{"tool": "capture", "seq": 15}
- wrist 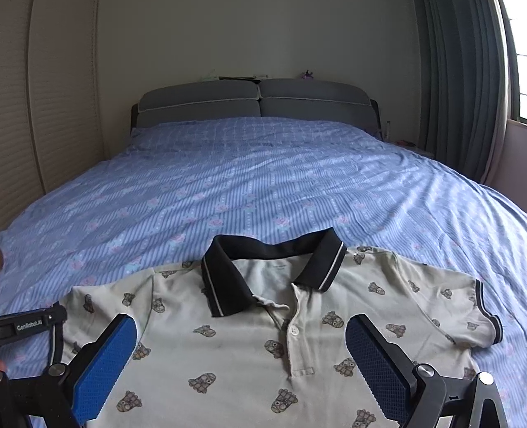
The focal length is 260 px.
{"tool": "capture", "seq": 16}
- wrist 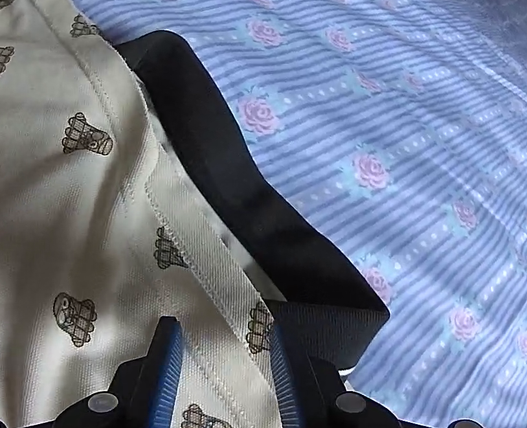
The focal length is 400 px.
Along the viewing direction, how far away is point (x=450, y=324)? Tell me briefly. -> I'd estimate 19.6 cm.
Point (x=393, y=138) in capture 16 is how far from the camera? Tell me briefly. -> It's 23.0 cm away.
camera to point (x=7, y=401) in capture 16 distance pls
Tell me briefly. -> It's roughly 10.5 cm from the lens.
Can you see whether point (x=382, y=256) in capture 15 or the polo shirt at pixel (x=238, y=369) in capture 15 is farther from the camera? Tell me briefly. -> point (x=382, y=256) in capture 15
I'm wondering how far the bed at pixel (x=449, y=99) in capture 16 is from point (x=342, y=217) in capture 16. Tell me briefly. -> I'd say 19.5 cm.
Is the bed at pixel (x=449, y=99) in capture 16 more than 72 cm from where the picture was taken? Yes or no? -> no
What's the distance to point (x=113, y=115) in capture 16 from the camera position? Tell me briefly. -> 13.9 cm from the camera.
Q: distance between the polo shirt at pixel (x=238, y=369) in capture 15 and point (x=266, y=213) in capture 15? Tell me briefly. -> About 26.8 cm, straight-line.
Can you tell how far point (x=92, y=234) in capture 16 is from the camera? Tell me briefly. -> The camera is 12.9 cm from point (x=92, y=234) in capture 16.
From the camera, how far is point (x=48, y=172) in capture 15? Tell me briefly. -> About 118.6 cm.
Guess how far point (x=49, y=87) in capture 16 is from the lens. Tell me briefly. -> 13.7 cm or so.
